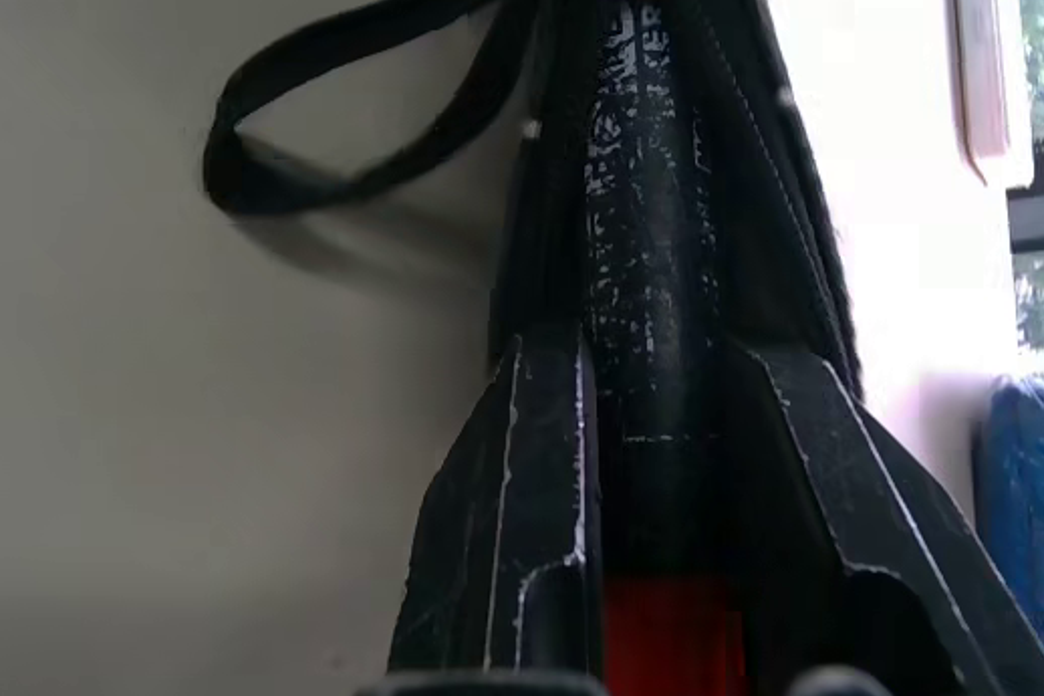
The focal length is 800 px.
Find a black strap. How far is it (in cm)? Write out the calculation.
Position in the image: (244, 184)
Opposite edges: (205, 174), (533, 21)
Size in the image = √((533 − 205)² + (174 − 21)²) = 362 px
Physical size ≈ 4.9 cm
Distance from the camera = focal length × physical size / size in the image = 800 × 4.9 / 362 = 10.8 cm
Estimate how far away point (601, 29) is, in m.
0.106
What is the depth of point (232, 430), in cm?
9.6
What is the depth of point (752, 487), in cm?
7.6
